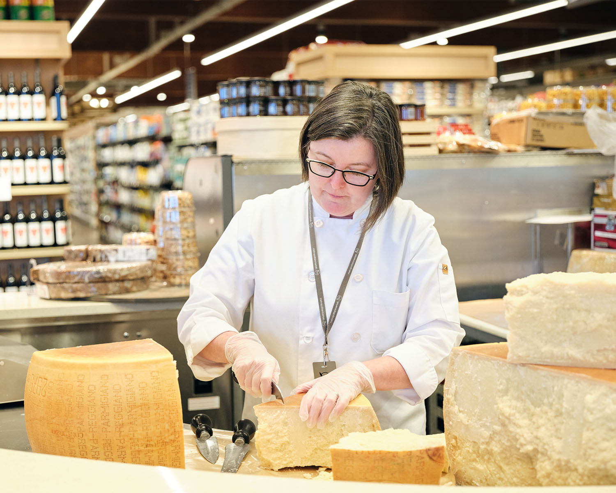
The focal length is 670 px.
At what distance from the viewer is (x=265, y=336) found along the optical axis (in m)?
2.02

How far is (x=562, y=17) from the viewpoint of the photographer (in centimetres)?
1215

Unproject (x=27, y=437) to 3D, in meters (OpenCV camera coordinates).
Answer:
(-0.73, 0.50, 1.73)

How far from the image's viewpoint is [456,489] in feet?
3.17

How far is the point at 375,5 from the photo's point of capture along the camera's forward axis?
11.8 m

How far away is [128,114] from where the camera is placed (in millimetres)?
14539

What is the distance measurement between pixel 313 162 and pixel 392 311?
0.49m

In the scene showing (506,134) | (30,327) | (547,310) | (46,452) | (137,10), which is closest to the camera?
(547,310)

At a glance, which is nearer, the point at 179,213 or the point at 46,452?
the point at 46,452

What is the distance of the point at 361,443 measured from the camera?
1.20 meters

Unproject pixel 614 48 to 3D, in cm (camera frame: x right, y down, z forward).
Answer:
(605, -390, 1312)

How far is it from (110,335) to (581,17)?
39.0ft

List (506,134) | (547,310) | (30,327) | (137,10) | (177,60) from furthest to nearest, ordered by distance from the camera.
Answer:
(177,60) > (137,10) > (506,134) > (30,327) > (547,310)

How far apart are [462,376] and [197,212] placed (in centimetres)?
254

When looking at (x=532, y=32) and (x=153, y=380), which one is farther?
(x=532, y=32)

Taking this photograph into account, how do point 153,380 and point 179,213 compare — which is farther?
point 179,213

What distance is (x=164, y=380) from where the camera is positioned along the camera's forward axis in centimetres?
135

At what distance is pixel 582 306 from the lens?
112cm

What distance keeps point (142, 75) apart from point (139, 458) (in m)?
15.8

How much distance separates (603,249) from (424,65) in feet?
12.0

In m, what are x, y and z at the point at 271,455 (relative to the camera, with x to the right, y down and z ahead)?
(-0.08, 0.45, 1.43)

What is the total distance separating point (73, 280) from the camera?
119 inches

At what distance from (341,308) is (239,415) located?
143 centimetres
